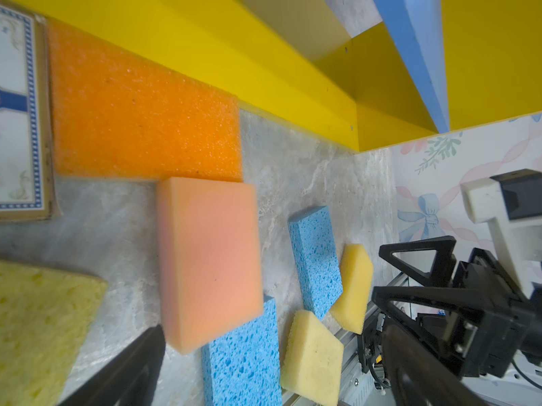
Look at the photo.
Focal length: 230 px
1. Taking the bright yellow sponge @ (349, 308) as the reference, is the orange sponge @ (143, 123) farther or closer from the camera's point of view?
closer
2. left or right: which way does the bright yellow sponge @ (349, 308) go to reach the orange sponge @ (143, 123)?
left
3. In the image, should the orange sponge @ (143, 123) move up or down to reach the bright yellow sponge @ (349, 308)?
down
